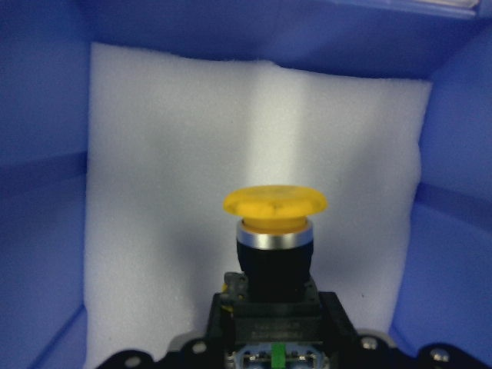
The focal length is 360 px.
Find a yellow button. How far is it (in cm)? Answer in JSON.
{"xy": [270, 209], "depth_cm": 13.5}
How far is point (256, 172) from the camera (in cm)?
18.9
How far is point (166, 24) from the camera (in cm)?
16.2
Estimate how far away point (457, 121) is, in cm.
16.6
